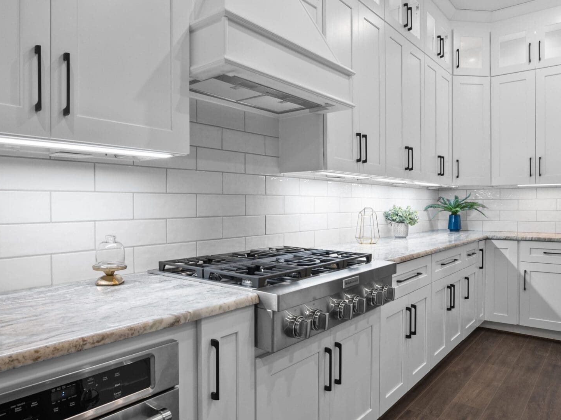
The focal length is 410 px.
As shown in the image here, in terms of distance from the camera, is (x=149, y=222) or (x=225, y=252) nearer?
(x=149, y=222)

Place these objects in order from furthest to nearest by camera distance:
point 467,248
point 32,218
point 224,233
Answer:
point 467,248 → point 224,233 → point 32,218

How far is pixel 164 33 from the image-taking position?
1.42 metres

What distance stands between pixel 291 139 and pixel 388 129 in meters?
0.81

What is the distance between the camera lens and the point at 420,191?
4.31 meters

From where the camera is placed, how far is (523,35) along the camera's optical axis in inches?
158

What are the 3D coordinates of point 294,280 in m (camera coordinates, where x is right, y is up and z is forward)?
(0.05, -0.27, 1.57)

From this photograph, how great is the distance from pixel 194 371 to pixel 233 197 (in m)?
1.13

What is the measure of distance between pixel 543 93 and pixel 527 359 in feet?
7.87

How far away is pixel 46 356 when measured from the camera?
0.83m

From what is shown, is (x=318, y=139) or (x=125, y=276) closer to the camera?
(x=125, y=276)

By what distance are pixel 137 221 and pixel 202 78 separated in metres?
0.65

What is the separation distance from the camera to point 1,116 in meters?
1.03

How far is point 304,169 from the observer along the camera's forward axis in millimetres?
2317

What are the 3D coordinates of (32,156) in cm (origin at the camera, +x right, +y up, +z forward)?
(-86, 19, 142)

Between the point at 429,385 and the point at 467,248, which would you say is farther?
the point at 467,248

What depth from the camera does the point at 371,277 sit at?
187cm

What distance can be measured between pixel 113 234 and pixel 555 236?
3776mm

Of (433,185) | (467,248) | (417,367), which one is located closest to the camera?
(417,367)

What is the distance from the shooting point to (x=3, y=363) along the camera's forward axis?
77 cm

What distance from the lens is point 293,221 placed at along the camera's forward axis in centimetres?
256

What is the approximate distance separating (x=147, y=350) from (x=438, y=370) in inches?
103

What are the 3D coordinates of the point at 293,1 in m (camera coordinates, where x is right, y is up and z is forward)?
(0.06, 0.90, 1.78)
